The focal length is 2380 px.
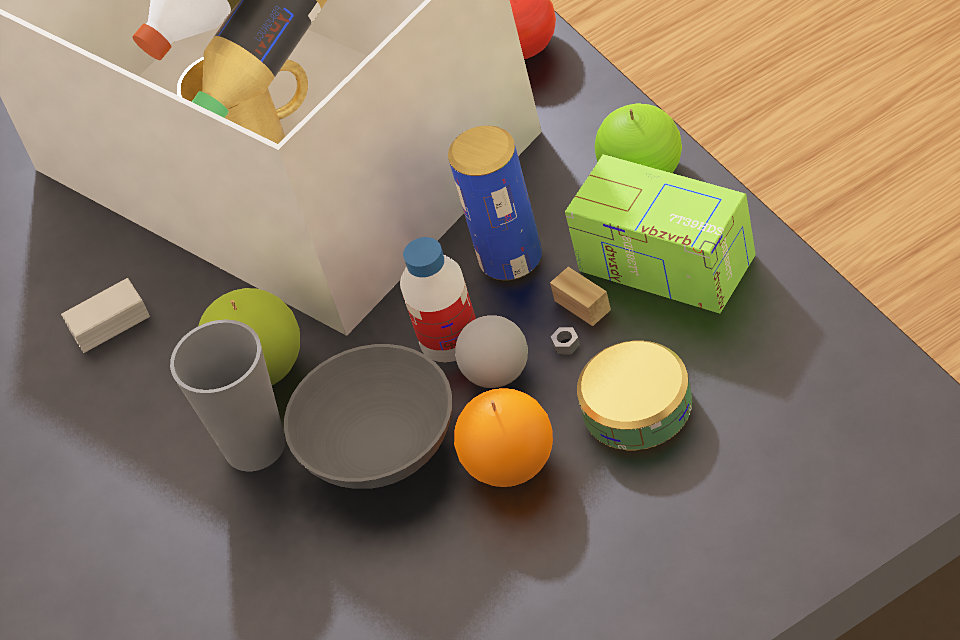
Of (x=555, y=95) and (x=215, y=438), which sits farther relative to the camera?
(x=555, y=95)

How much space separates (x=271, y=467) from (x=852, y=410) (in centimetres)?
45.1

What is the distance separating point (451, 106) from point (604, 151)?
131mm

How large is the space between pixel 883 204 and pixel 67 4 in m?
1.357

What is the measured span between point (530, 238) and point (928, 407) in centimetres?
34.9

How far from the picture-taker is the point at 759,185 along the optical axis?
3155 mm

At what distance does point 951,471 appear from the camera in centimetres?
173.4

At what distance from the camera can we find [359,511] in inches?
71.42

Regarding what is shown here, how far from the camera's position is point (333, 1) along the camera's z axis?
2.105 m

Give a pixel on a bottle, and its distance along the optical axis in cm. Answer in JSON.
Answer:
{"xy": [252, 50], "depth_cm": 195.7}

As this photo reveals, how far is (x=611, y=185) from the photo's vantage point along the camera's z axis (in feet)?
6.164

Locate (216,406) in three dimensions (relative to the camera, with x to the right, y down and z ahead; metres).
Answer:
(-0.198, 0.065, 1.782)

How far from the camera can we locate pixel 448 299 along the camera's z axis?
6.036ft

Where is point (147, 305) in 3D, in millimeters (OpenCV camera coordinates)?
(-279, -12, 1995)

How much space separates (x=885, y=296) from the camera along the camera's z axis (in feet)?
9.823

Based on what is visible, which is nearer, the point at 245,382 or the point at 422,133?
the point at 245,382

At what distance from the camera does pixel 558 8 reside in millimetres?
3450

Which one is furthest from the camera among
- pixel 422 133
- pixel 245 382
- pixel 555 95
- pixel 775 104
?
pixel 775 104

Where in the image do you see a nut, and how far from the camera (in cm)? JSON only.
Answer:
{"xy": [563, 335], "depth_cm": 188.1}
